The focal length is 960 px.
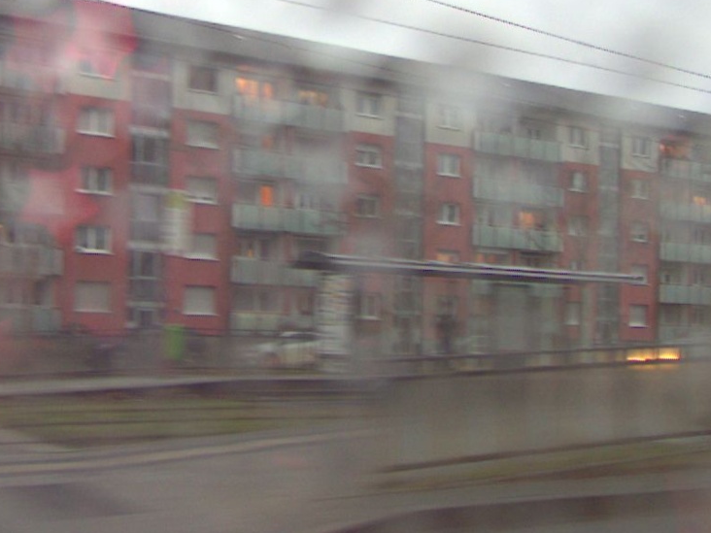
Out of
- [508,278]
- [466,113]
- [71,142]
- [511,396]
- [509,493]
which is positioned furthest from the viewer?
[466,113]

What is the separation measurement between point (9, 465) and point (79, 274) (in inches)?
1423

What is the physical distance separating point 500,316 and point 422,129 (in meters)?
30.8

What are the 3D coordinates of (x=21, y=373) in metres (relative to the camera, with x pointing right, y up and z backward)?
(-6.56, -2.02, -18.04)

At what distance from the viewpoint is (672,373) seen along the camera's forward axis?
977cm

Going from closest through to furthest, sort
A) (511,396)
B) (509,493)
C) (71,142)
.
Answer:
(509,493)
(511,396)
(71,142)

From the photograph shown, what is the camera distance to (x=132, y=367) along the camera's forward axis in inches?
767

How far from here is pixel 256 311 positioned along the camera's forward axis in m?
46.2

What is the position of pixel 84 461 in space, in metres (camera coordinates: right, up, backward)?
(-2.45, -1.70, -8.34)

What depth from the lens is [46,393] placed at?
15062 millimetres

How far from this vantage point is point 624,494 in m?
8.29

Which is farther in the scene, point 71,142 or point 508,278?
point 71,142

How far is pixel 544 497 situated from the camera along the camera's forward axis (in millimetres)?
7781

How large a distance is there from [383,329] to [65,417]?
12878mm

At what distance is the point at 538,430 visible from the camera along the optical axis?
8.91 meters

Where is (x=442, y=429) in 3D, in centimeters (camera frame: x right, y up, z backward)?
(66, -126, -793)

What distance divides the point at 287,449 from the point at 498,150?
172 ft

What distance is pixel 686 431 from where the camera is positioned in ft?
32.8

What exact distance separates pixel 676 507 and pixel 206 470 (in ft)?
12.4

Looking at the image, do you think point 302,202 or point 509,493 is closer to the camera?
point 509,493

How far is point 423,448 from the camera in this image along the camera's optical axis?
792 centimetres

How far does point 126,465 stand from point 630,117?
6234cm

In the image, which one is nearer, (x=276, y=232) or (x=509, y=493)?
(x=509, y=493)
